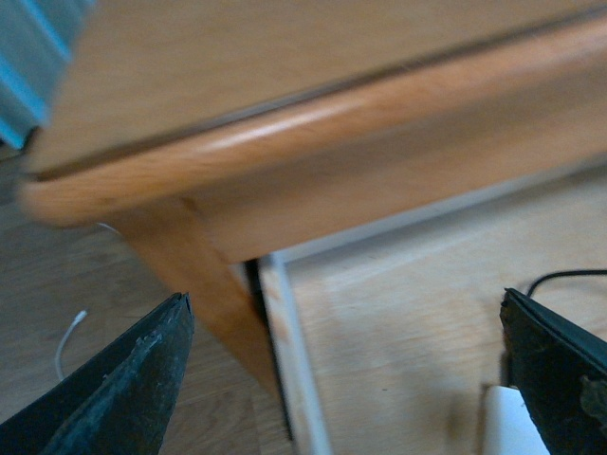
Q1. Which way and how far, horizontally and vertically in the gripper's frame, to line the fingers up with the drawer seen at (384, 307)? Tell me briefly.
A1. Move 5.9 centimetres right and 14.2 centimetres down.

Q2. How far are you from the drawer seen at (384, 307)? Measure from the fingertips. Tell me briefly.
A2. I'd put it at 22.4 centimetres.

